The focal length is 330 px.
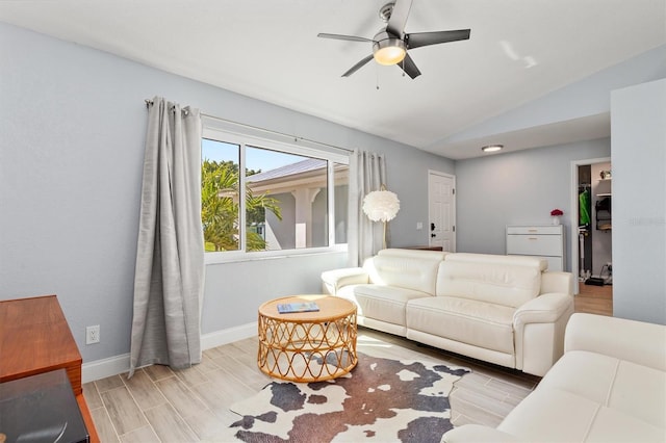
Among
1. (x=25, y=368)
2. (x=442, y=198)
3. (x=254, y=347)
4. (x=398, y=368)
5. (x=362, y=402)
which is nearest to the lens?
(x=25, y=368)

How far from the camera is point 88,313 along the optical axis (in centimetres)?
243

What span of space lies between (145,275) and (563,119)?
4721 mm

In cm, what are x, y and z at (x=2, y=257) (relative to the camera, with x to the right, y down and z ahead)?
(-211, 23, 212)

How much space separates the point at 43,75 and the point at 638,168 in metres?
4.52

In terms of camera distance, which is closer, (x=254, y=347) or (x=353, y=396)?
(x=353, y=396)

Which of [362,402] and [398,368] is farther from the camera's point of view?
[398,368]

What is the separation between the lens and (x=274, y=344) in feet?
7.93

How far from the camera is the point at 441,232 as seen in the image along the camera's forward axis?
6.07 meters

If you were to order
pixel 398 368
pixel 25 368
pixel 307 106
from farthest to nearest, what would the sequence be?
pixel 307 106 > pixel 398 368 > pixel 25 368

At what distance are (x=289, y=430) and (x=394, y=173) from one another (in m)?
3.96

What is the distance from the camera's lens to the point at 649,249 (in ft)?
8.66

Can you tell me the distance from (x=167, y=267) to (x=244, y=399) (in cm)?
117

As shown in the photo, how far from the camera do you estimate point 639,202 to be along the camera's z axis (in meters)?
2.68

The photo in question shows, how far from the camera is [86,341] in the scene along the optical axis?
7.95 feet

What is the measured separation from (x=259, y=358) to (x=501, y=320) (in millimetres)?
1846

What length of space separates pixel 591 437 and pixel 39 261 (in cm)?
308

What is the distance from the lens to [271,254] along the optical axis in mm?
3623

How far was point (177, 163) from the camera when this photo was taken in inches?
107

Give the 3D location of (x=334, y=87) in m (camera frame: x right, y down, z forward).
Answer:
(0.02, -1.37, 3.40)

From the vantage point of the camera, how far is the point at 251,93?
3.31 meters

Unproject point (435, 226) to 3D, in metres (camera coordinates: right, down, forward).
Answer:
(1.82, 0.08, 5.89)

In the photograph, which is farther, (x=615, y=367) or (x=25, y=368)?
(x=615, y=367)
